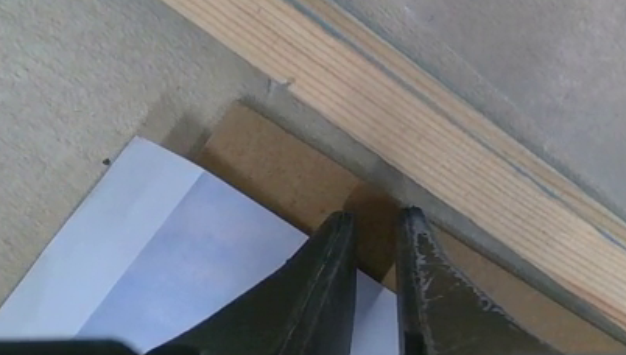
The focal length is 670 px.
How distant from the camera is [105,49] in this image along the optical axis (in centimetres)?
14.7

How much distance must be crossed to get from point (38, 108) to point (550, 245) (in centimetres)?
11.2

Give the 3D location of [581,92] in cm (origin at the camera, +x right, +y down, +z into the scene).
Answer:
(6.4, -2.0, 15.0)

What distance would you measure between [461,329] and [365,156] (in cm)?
7.0

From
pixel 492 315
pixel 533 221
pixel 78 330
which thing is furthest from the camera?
pixel 78 330

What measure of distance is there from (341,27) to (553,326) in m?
0.088

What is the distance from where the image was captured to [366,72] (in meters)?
0.127

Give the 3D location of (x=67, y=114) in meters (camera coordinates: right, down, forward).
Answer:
(-0.052, -0.014, 0.151)

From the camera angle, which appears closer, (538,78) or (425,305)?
(425,305)

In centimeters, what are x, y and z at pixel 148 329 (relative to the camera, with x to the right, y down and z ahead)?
(-3.5, 3.2, 15.5)

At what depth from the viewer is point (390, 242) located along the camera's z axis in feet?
0.507

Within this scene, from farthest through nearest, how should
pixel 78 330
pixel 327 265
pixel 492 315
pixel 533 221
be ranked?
pixel 78 330 > pixel 533 221 > pixel 327 265 > pixel 492 315

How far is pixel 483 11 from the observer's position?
145mm

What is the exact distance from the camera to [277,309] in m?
0.092

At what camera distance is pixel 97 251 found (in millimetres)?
151

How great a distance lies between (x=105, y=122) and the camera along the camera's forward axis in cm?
15.1

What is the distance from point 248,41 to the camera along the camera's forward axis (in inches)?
4.91

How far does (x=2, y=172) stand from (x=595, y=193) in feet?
0.443

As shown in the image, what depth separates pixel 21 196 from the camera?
156 millimetres

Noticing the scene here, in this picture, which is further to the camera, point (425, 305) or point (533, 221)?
point (533, 221)

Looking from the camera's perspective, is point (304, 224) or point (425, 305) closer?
point (425, 305)

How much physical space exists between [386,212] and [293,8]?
0.173 ft
